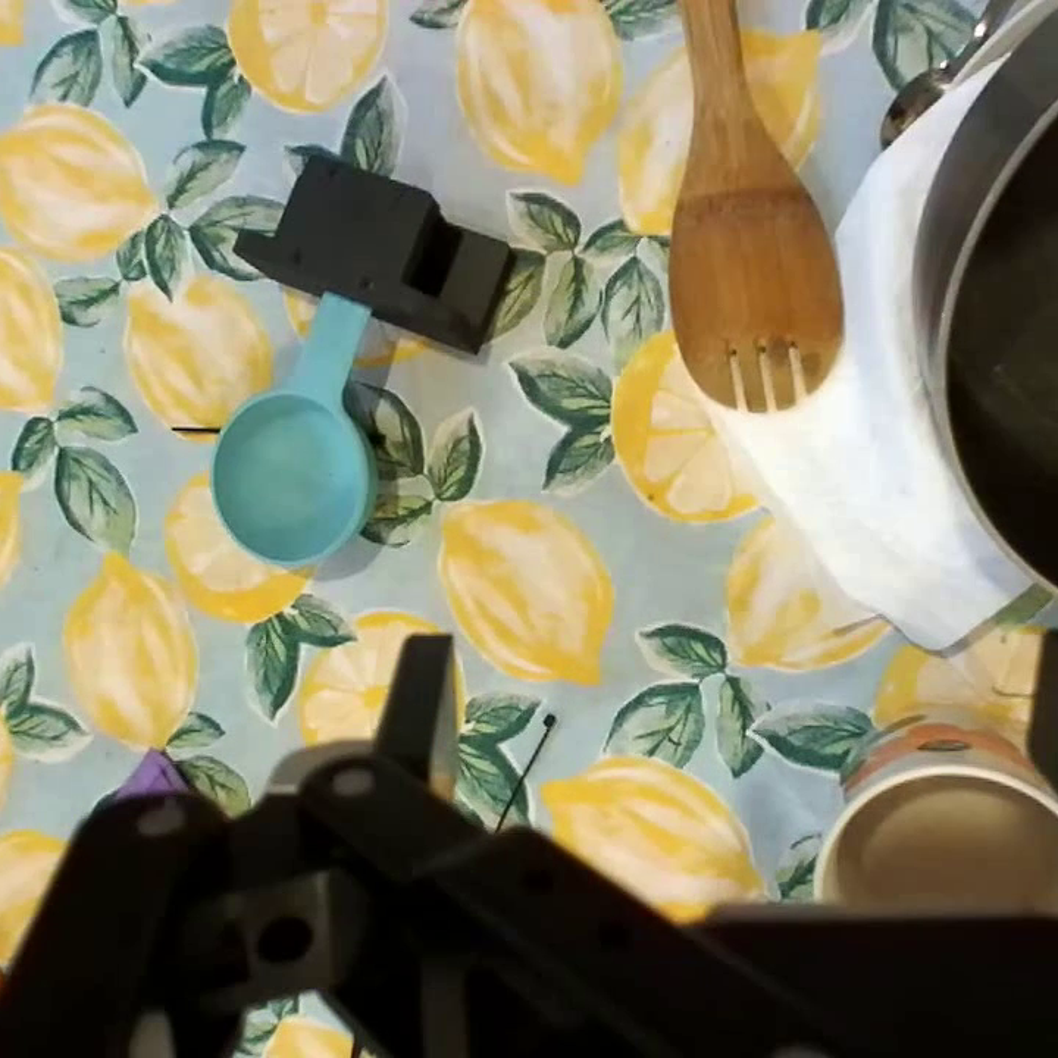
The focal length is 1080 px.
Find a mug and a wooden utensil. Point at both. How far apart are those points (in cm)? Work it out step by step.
Mug: pixel (955, 839), depth ~ 37.6 cm
Wooden utensil: pixel (753, 254), depth ~ 39.7 cm
Gap in the image plane ~ 22.0 cm
Depth gap = 39.7 - 37.6 = 2.1 cm
Total distance = sqrt(gap in the image plane**2 + depth gap**2) = sqrt(22.0**2 + 2.1**2) = 22.1 cm
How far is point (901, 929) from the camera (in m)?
0.094
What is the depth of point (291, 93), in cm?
46.5
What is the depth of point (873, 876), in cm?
37.7
